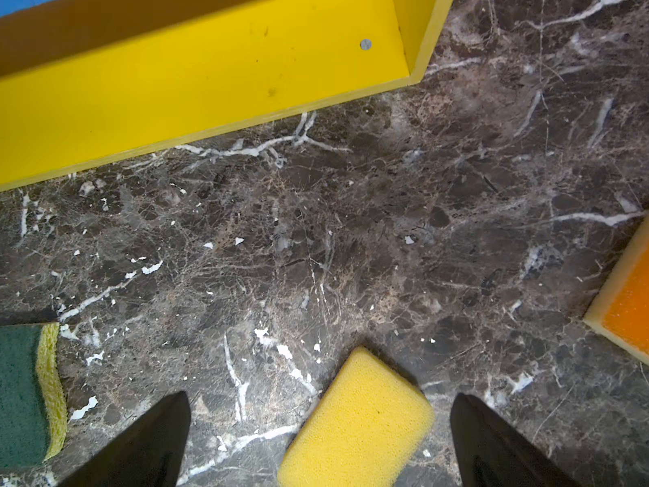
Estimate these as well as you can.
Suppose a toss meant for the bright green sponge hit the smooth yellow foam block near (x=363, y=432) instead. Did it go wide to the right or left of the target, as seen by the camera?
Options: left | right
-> right
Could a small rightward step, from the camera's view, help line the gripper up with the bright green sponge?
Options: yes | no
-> no
